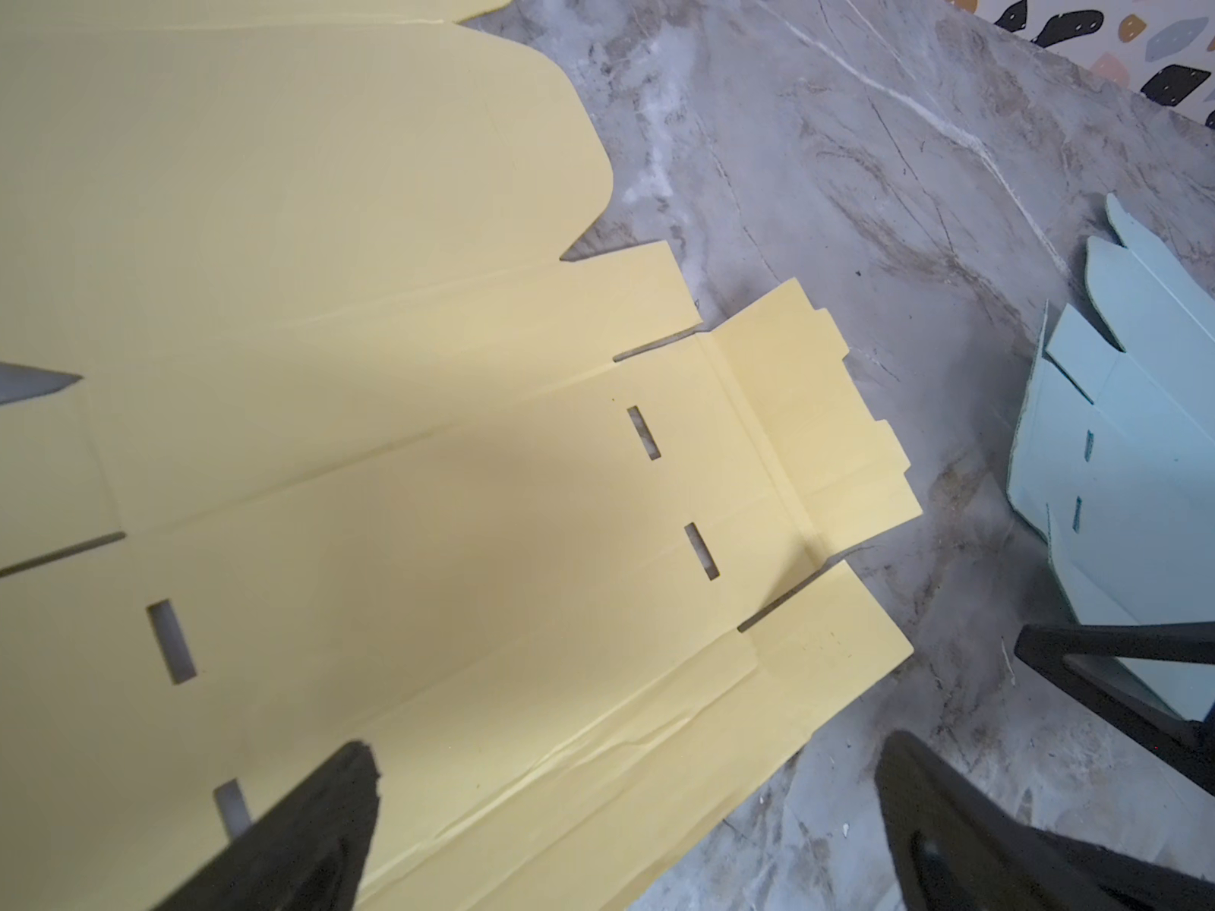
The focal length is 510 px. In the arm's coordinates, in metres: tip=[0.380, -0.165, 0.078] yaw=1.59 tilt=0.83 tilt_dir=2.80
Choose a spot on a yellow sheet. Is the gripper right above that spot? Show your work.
Yellow sheet: at (342, 425)
Going straight down, the gripper lands at: (540, 726)
Error right in the image ≈ -0.063 m
Error up in the image ≈ 0.081 m
Image right, in the arm's axes = (cos(yaw), sin(yaw)) = (cos(1.59), sin(1.59)) = (-0.019, 1.000)
Image up, in the arm's axes = (-sin(yaw), cos(yaw)) = (-1.000, -0.019)
Move = error right · image right + error up · image up = -0.063 · (-0.019, 1.000) + 0.081 · (-1.000, -0.019) = (-0.080, -0.065) m
Goal = tip + move = (0.380, -0.165) + (-0.080, -0.065) = (0.300, -0.230) m
Length of the move = √((-0.080)² + (-0.065)²) = 0.103 m
Lined up (within 0.02 m)? 0.103 ≥ 0.02, so no
